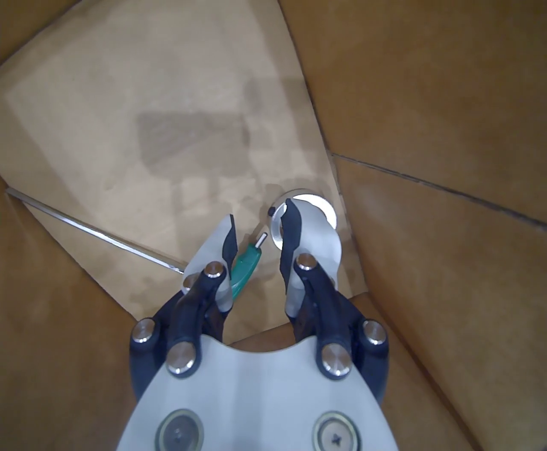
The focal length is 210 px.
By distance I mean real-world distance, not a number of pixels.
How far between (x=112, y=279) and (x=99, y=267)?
1.4 centimetres

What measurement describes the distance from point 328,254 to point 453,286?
0.180ft

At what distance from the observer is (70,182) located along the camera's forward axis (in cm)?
13.5

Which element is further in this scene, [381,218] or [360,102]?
[381,218]

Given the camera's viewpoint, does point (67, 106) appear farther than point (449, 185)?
Yes

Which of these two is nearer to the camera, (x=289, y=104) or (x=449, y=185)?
(x=449, y=185)

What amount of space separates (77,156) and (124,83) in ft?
0.193

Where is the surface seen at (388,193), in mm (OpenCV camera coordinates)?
(62, -12, 104)

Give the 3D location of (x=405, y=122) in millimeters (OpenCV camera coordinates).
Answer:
(51, -35, 74)

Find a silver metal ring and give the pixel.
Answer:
(318, 202)

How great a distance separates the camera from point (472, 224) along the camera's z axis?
6.3cm

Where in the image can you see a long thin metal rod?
[94,232]

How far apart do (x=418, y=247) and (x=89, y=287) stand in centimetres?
23.3

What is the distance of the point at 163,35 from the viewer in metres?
0.110

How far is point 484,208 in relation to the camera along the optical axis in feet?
0.186

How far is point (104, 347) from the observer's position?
15.3 cm

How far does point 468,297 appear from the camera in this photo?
0.075m

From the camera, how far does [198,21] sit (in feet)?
0.360

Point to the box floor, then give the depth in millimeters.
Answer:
(128, 106), 122 millimeters

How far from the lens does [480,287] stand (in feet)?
0.221
